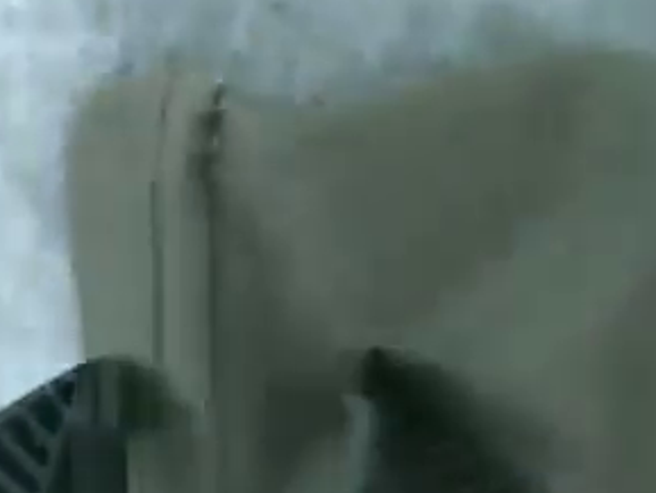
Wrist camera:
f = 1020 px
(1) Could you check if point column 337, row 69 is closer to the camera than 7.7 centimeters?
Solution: Nope
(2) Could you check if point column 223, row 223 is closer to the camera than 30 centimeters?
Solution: Yep
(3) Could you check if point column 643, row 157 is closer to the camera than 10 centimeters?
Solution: Nope
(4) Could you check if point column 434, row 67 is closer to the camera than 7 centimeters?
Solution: Nope
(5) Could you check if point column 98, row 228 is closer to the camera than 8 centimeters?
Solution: Nope
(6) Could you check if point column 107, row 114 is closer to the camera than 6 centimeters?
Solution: Nope
